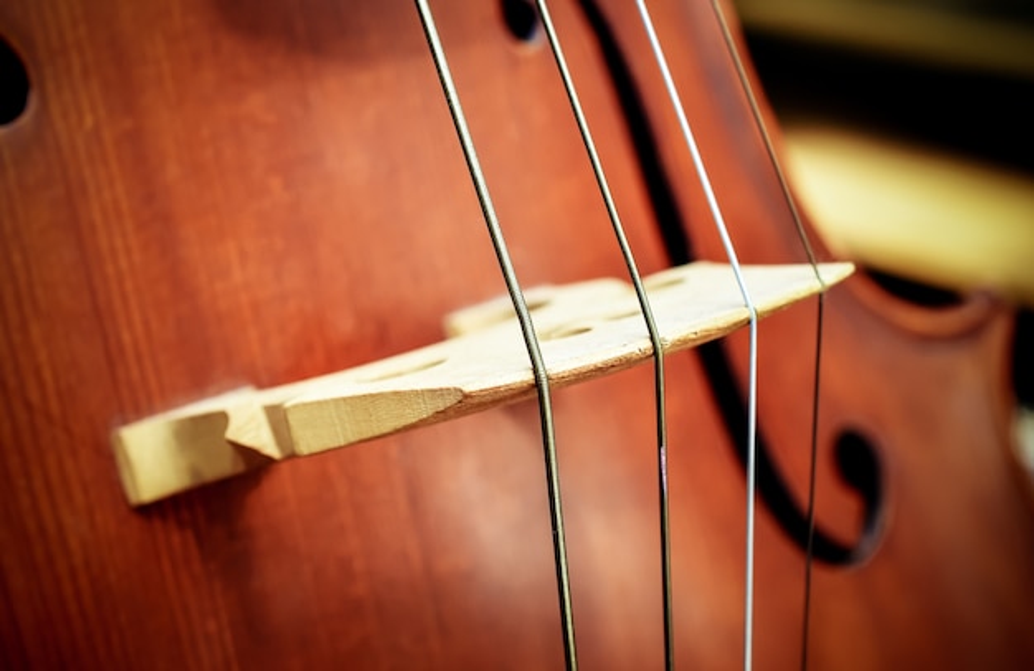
Depth check: is the light colored maple bridge at pixel (x=451, y=371) in front of point (x=658, y=498) from the camera's point of view? Answer in JSON.
=> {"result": true}
Need depth of point (x=319, y=76) from the camera. Report lengths in mm. A rough figure will do. Answer in JSON.
=> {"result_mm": 177}
i need the depth for point (x=161, y=255)
Report lengths in mm. A rough figure will do. Answer in JSON.
=> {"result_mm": 166}
Depth estimate for point (x=288, y=537), please. Report lengths in mm. A rough figure will do. Answer in JSON.
=> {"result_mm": 169}
What is the distance between the light colored maple bridge at pixel (x=451, y=371) and point (x=288, y=537), measured point to point in mm? A rough figure will do. Answer in JSON.
=> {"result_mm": 45}
